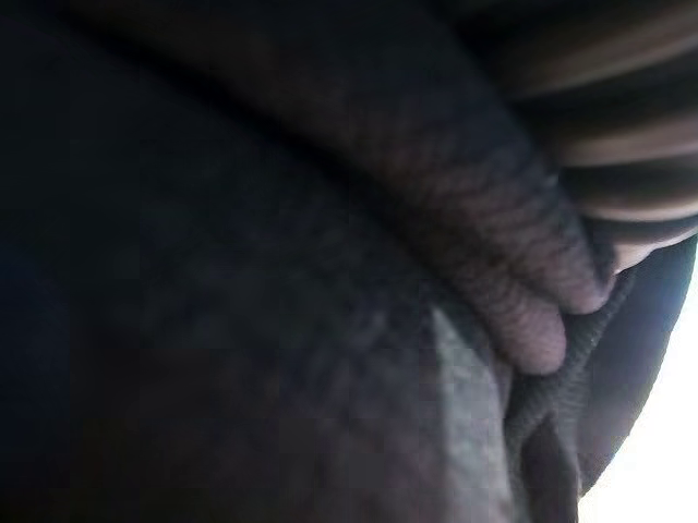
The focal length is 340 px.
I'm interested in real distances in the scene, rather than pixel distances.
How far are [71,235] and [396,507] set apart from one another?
49 mm

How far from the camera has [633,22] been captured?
48mm

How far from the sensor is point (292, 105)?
6.0 cm

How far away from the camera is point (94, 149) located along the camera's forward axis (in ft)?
0.10

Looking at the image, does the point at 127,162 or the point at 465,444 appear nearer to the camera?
the point at 127,162

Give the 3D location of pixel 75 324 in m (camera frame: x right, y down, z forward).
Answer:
(-0.038, 0.005, 0.045)

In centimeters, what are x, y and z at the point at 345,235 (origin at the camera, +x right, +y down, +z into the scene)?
(-0.3, -0.9, 6.6)

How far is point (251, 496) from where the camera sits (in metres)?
0.03

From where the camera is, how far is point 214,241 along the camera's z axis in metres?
0.04

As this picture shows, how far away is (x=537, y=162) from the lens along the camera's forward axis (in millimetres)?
62

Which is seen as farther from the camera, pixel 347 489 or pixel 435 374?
pixel 435 374

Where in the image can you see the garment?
[272,274]

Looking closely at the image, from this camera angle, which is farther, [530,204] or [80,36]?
[530,204]

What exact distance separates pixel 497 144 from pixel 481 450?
0.06 metres

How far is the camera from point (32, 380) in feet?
0.13

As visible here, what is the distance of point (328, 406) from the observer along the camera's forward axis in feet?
0.10

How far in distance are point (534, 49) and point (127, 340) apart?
0.08 meters

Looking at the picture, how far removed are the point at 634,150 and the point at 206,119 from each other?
7.8cm
